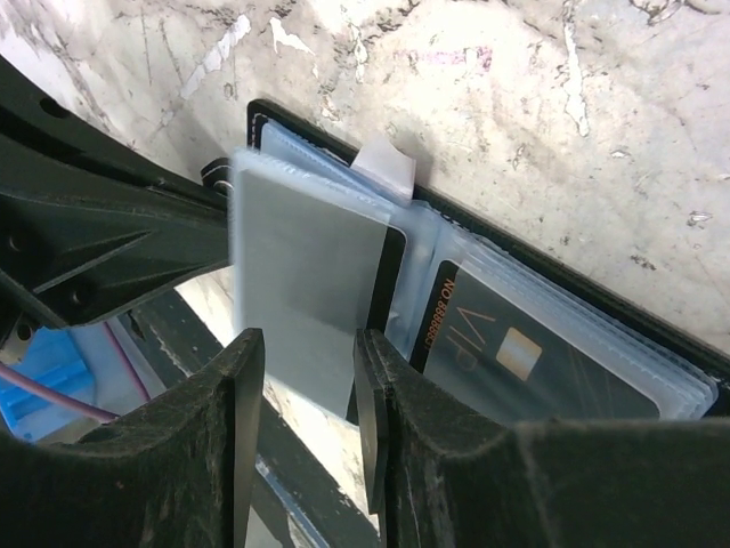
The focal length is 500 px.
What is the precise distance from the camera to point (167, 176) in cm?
16.6

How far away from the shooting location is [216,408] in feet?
0.282

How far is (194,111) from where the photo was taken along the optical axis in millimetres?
199

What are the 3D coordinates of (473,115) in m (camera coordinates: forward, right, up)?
(0.111, 0.024, 0.035)

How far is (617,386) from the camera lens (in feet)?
0.323

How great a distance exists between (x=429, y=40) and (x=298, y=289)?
7.9 cm

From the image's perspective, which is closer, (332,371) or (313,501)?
(332,371)

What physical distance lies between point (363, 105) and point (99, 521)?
0.371 feet

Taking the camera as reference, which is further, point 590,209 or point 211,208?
point 211,208

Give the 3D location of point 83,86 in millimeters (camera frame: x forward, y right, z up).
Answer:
(283, -168, 112)

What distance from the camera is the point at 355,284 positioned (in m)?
0.141

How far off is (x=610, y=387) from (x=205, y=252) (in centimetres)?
13.1

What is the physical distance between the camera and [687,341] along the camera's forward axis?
0.315 ft

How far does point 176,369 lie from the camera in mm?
341

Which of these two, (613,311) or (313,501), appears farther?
(313,501)

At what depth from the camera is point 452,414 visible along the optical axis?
83 mm

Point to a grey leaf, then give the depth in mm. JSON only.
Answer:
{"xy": [302, 263], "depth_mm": 146}

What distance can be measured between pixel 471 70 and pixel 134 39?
176 mm
